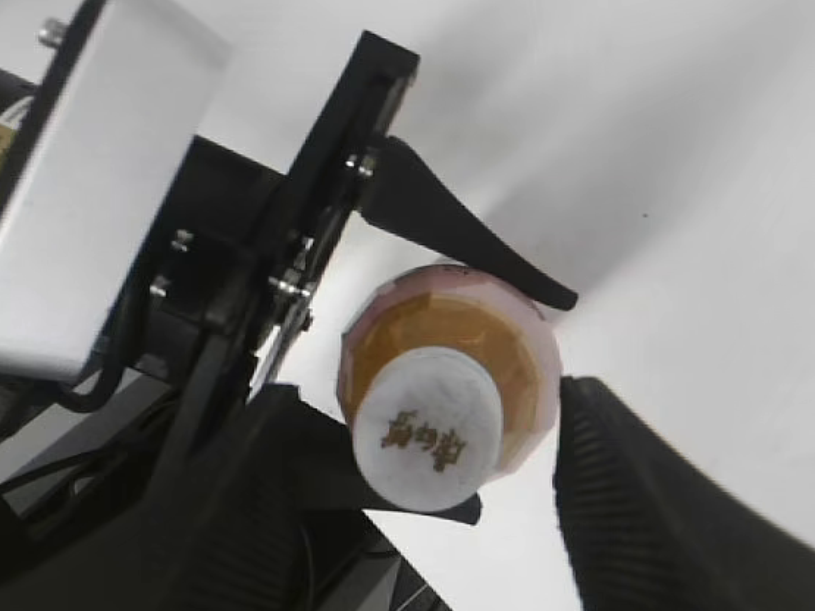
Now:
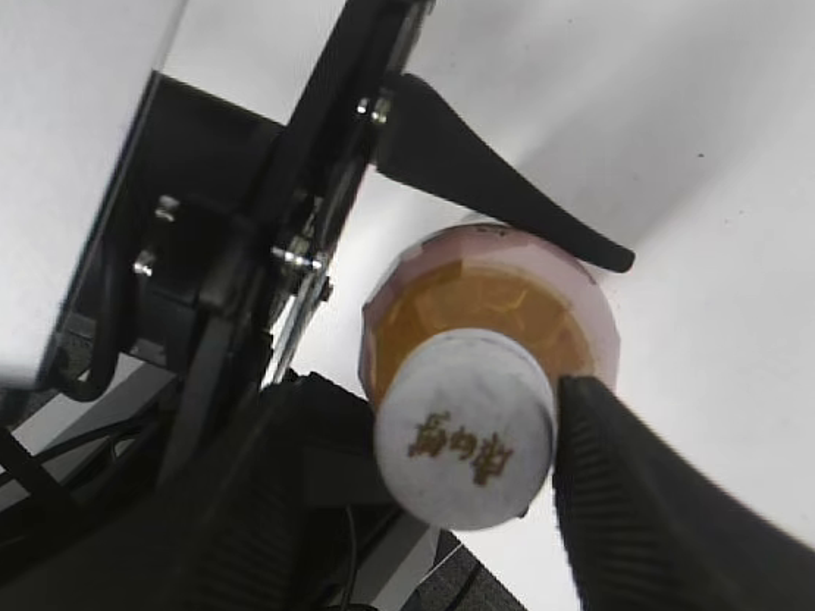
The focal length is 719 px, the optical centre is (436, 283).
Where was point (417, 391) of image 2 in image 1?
[391, 393]
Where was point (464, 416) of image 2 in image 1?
[428, 414]
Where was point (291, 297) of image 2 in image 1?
[276, 326]
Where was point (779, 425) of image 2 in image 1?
[713, 464]
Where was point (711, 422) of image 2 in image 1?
hidden
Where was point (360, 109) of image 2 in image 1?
[349, 163]
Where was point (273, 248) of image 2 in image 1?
[270, 278]
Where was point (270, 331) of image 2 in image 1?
[257, 353]
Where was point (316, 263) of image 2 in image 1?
[305, 292]
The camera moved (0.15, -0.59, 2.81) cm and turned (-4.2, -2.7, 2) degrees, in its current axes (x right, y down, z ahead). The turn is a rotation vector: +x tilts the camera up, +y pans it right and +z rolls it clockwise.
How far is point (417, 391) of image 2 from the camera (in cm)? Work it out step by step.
Same point in image 1: (391, 393)
Lens distortion: small
With the camera's turn undone = (391, 393) rotated by (4.2, 2.7, -2) degrees = (428, 340)
Parallax in y = 340 - 391 = -51 px
Pixels from centre = 340 - 283 = 57 px
Depth = (focal length * move down - pixels from centre * move ahead) / parallax = (719 * (-0.59) - 57 * 2.81) / (-51) = (-424.21 - 160.17) / (-51) = -584.38 / (-51) = 11.5 cm
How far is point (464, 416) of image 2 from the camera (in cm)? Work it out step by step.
Same point in image 1: (428, 414)
Lens distortion: small
With the camera's turn undone = (428, 414) rotated by (4.2, 2.7, -2) degrees = (465, 360)
Parallax in y = 360 - 416 = -56 px
Pixels from centre = 360 - 283 = 77 px
Depth = (focal length * move down - pixels from centre * move ahead) / parallax = (719 * (-0.59) - 77 * 2.81) / (-56) = (-424.21 - 216.37) / (-56) = -640.58 / (-56) = 11.4 cm
